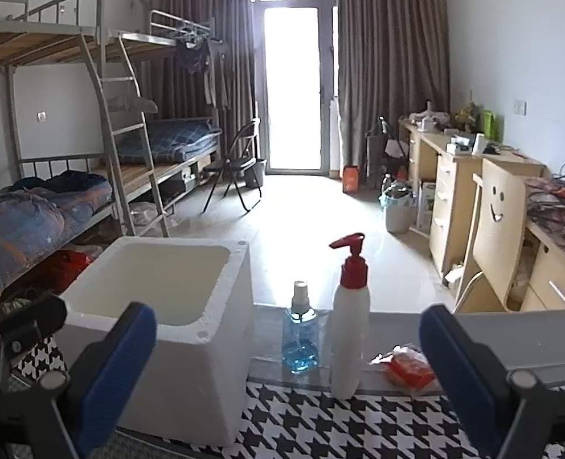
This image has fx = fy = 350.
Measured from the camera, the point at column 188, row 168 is 320.4cm away.
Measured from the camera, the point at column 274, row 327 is 50.3cm away.
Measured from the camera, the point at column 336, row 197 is 325.4cm away.
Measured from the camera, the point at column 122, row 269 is 38.8cm away.
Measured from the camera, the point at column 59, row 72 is 232.2cm away.
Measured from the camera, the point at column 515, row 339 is 42.1cm away.
